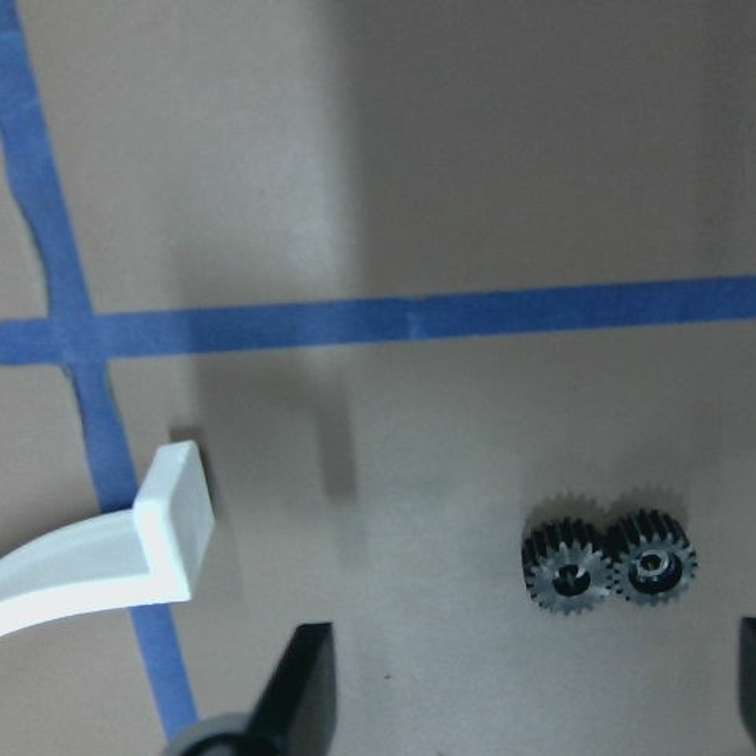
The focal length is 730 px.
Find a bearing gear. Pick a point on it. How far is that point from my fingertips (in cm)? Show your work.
Where the fingertips would meet: at (533, 642), depth ≈ 16.0 cm
Bearing gear: at (652, 559), depth ≈ 17.9 cm
Forward = object depth − fingertip depth = 17.9 − 16.0 = 1.9 cm
Right of the fingertips ≈ 3.1 cm
Down from the fingertips ≈ -1.4 cm
Distance = √(forward² + right² + down²) = √(1.9² + 3.1² + (-1.4)²) = 3.9 cm
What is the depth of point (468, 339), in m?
0.161
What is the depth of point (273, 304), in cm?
15.6
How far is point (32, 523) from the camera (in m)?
0.171
